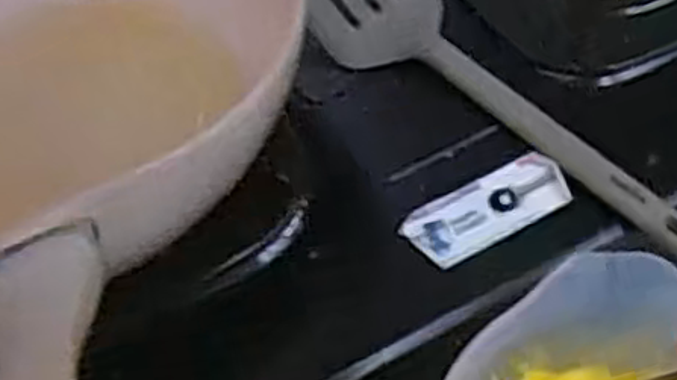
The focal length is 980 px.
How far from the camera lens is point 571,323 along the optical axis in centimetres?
40.8

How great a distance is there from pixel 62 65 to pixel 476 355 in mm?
308

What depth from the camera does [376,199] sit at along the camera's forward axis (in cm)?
59.2

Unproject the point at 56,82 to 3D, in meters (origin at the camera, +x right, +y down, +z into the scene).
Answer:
(-0.151, -0.057, 0.587)

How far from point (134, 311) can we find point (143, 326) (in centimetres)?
1.0

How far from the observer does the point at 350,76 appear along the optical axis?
0.586 meters

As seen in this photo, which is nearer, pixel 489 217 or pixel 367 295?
pixel 489 217

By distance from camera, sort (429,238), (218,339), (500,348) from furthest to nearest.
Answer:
(218,339) > (429,238) > (500,348)

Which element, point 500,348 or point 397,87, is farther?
point 397,87

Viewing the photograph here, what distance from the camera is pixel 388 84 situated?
59.2cm

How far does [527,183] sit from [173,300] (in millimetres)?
204

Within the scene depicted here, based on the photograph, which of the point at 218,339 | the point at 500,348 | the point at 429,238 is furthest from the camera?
the point at 218,339

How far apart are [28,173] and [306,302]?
16.4 centimetres

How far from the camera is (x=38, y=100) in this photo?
23.06 inches

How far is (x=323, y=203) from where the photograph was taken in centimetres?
58.3

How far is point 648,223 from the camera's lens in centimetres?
48.9

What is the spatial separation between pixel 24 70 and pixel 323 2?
0.547ft

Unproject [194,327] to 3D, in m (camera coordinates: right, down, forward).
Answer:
(-0.079, 0.078, 0.573)

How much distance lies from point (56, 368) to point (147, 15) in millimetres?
294

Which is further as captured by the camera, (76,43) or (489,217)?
(76,43)

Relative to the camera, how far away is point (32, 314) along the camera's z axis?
37.7cm

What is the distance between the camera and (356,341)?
1.948 ft

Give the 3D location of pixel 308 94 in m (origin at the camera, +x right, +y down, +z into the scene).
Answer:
(-0.015, -0.054, 0.579)
